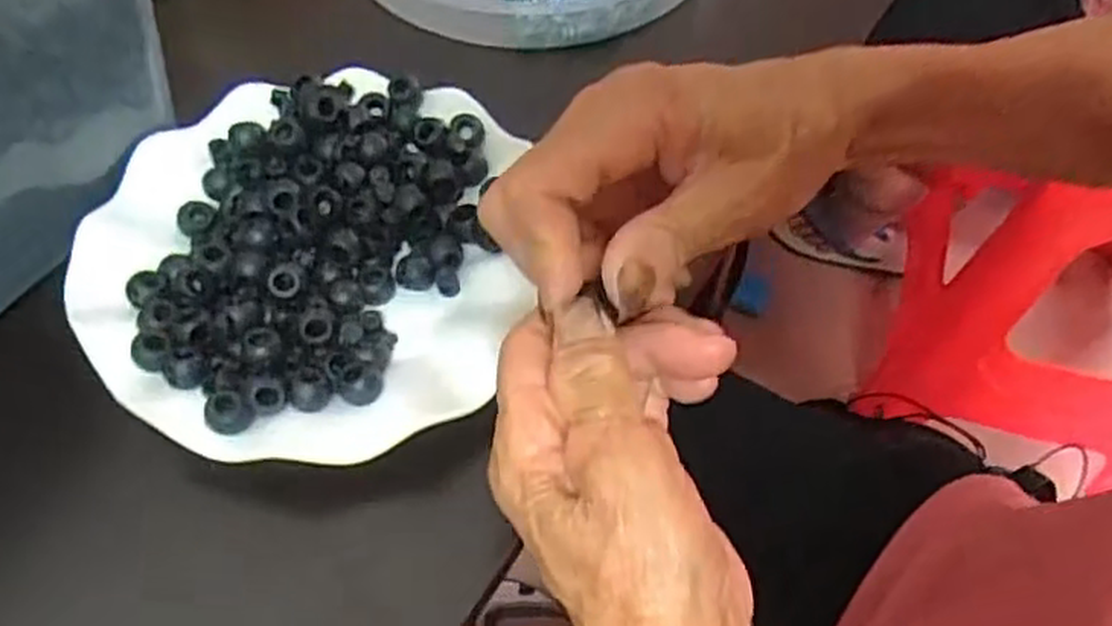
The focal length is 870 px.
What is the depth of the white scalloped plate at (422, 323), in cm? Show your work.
Opposite edges: (62, 290), (533, 290)
Real size ≈ 18.6 cm
Size in the image = 533 − 62 = 471 px
Distance from the camera = focal length × real size / size in the image = 870 × 18.6 / 471 = 34.4 cm
